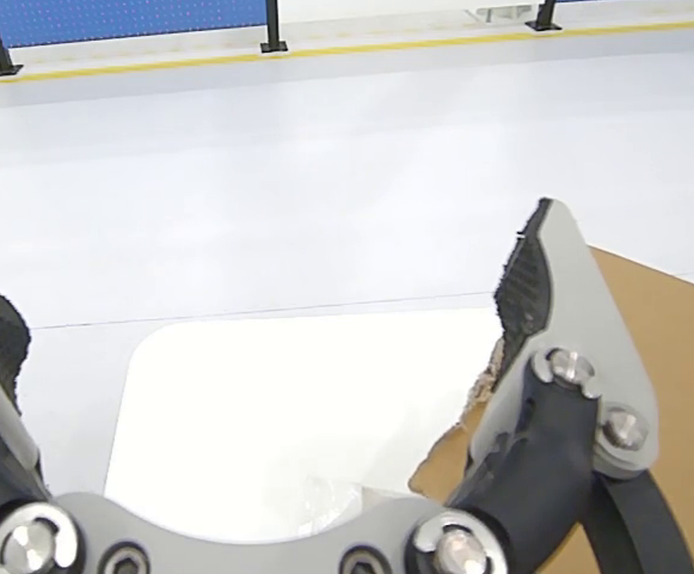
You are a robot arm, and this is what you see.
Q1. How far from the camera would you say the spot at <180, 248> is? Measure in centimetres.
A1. About 159.0 centimetres

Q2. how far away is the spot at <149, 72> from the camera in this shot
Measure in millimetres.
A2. About 2500 millimetres

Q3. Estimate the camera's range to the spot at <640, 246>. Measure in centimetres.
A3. About 171.6 centimetres

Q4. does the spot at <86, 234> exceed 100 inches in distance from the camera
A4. No

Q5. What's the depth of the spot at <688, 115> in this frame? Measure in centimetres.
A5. About 232.7 centimetres

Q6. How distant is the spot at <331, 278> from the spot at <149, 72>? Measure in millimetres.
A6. About 1631 millimetres

